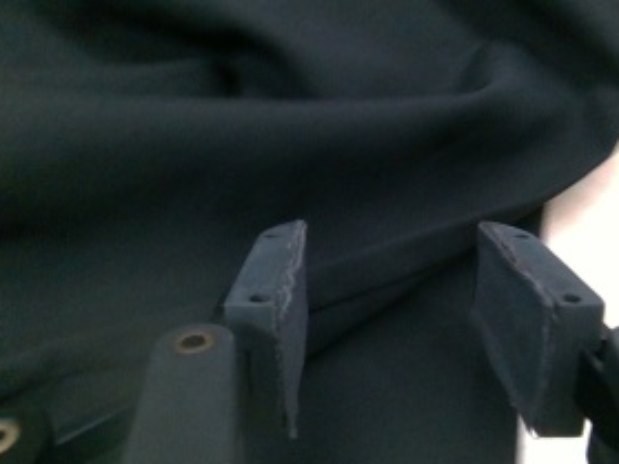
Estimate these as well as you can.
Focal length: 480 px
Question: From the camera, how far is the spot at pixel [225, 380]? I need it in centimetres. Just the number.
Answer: 6.0

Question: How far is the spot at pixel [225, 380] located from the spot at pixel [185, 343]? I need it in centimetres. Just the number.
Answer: 1.2

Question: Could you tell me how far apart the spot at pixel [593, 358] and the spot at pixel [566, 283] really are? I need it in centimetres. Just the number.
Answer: 1.3

